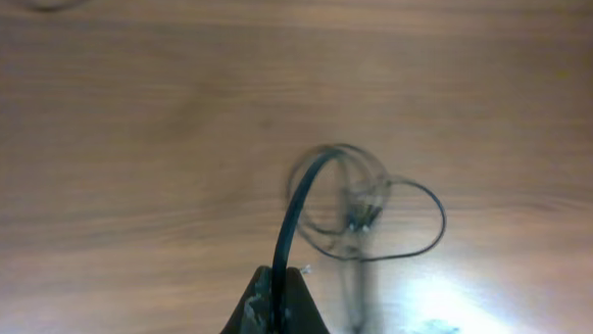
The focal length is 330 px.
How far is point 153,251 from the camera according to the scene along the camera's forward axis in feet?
1.27

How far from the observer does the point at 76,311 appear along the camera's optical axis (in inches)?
14.30

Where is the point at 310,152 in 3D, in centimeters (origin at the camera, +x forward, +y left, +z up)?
(44.4, -1.9, 1.9)

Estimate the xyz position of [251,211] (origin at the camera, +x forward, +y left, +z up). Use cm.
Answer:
(41.9, 5.7, -5.7)

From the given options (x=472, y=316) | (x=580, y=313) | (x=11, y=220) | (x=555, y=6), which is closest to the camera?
(x=11, y=220)

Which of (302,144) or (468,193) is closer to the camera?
(302,144)

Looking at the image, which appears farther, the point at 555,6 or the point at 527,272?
the point at 555,6

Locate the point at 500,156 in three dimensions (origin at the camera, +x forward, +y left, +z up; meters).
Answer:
(0.513, -0.312, 0.016)

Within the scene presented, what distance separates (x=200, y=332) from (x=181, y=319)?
28 mm

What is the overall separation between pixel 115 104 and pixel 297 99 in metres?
0.23

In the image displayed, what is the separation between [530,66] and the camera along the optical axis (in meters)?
0.54

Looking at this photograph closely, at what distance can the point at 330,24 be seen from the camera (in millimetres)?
468

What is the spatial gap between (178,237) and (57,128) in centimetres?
19.0

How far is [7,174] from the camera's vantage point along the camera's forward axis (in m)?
0.36

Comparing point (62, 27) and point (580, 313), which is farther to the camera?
point (580, 313)

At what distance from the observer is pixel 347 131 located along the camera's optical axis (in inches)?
18.07

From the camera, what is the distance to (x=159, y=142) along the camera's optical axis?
40.1 cm

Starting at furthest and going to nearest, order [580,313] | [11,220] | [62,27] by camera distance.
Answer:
1. [580,313]
2. [62,27]
3. [11,220]

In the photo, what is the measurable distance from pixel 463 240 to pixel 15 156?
1.925 ft

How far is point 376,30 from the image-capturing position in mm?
484

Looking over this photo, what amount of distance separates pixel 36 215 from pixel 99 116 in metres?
0.13

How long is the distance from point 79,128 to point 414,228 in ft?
1.48

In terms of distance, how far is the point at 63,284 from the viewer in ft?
1.19
